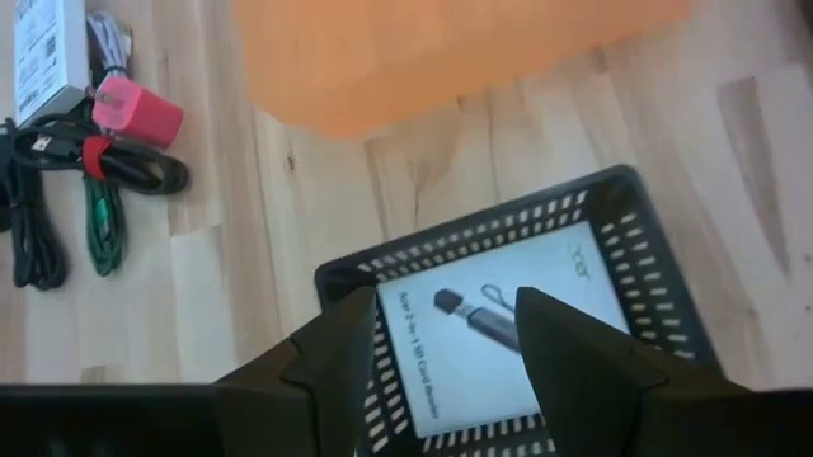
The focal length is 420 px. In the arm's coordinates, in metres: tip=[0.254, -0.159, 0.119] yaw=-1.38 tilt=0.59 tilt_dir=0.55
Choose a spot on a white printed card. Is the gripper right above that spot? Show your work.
White printed card: pixel (494, 337)
Where the gripper would land: (478, 306)
Error right in the picture ≈ 0.008 m
Error up in the picture ≈ -0.016 m
Picture right, in the arm's axes = (cos(yaw), sin(yaw)) = (cos(-1.38), sin(-1.38)) = (0.190, -0.982)
Picture up, in the arm's axes = (-sin(yaw), cos(yaw)) = (0.982, 0.190)
Move = error right × picture right + error up × picture up = 0.008 × (0.190, -0.982) + (-0.016) × (0.982, 0.190) = (-0.014, -0.011) m
New position = tip + move = (0.254, -0.159) + (-0.014, -0.011) = (0.240, -0.170) m
Distance to move = √((-0.014)² + (-0.011)²) = 0.018 m
Lined up (within 0.02 m)? 0.018 < 0.02, so yes
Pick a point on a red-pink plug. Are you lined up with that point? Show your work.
Red-pink plug: pixel (137, 114)
Where the gripper would land: (478, 306)
Error right in the picture ≈ -0.219 m
Error up in the picture ≈ 0.123 m
Picture right, in the arm's axes = (cos(yaw), sin(yaw)) = (cos(-1.38), sin(-1.38)) = (0.190, -0.982)
Picture up, in the arm's axes = (-sin(yaw), cos(yaw)) = (0.982, 0.190)
Move = error right × picture right + error up × picture up = -0.219 × (0.190, -0.982) + 0.123 × (0.982, 0.190) = (0.079, 0.238) m
New position = tip + move = (0.254, -0.159) + (0.079, 0.238) = (0.333, 0.079) m
Distance to move = √(0.079² + 0.238²) = 0.251 m
Lined up (within 0.02 m)? 0.251 ≥ 0.02, so no
